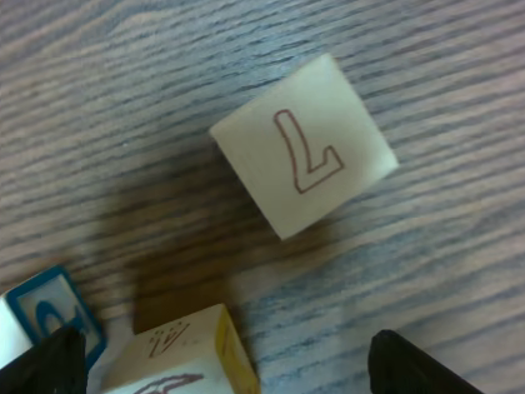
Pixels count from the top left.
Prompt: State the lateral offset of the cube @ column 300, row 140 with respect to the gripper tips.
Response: Right 0.5in.

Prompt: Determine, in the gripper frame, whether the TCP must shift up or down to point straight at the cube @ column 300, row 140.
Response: Up.

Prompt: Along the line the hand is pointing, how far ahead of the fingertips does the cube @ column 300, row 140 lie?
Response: 0.4in.

